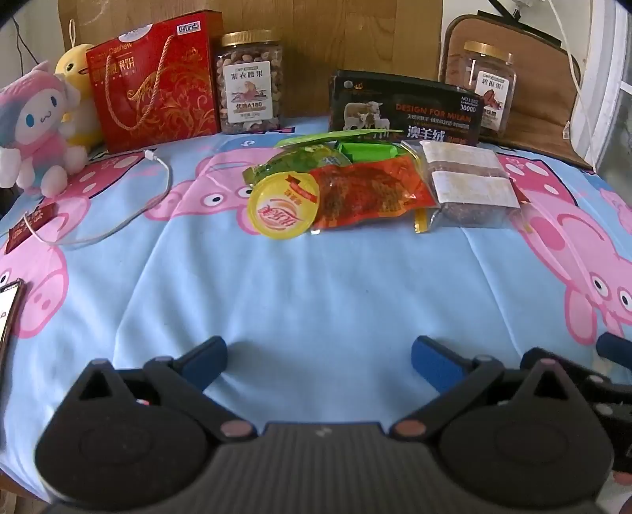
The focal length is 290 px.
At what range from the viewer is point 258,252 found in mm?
194

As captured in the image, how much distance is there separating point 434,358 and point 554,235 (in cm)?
21.4

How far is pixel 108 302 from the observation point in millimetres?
159

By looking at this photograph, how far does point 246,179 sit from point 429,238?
0.169 meters

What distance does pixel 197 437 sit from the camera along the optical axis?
0.053 m

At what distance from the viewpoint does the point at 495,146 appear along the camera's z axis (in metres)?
0.381

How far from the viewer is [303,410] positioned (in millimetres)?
125

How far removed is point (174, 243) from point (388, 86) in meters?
0.296

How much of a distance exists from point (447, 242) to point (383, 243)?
50 millimetres

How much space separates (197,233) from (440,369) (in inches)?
7.26

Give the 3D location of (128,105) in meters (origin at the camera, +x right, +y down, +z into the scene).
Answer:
(-0.290, -0.247, 0.315)

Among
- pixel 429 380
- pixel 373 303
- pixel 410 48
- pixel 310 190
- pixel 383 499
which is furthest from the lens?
pixel 410 48

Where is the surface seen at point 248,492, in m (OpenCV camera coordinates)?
(-0.013, 0.039, 0.040)

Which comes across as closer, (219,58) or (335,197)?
(335,197)

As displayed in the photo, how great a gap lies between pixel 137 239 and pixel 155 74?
281mm

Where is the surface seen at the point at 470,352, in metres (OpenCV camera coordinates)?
(0.082, 0.045, 0.145)

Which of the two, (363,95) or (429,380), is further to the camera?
(363,95)

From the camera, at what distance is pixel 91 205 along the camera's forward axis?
0.804ft

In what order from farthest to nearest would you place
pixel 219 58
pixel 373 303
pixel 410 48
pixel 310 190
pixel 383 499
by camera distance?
pixel 410 48
pixel 219 58
pixel 310 190
pixel 373 303
pixel 383 499

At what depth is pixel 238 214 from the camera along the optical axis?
223 millimetres

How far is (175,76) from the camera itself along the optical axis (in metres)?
0.306

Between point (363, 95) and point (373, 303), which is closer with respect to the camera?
point (373, 303)

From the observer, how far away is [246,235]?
206mm
